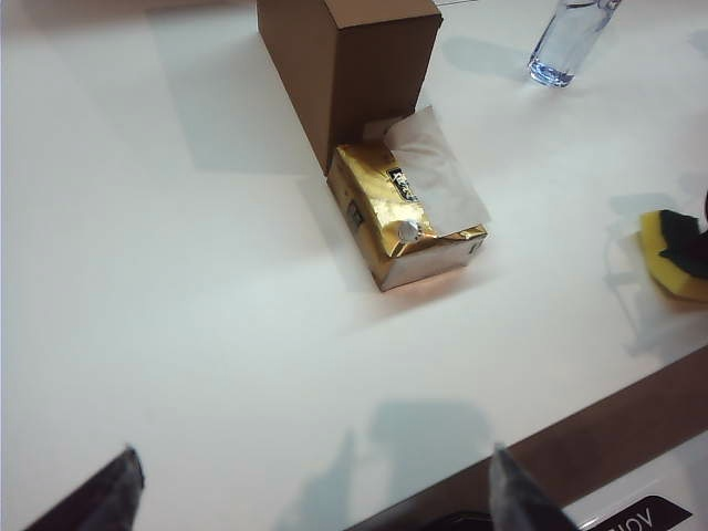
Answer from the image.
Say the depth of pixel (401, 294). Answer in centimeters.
47.3 centimeters
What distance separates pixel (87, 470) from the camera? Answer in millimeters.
362 millimeters
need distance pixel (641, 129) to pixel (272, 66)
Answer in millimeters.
470 millimeters
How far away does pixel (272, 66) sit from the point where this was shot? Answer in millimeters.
597 millimeters
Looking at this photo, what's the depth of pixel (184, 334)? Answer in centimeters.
42.2 centimeters
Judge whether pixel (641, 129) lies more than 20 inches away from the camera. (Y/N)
Y
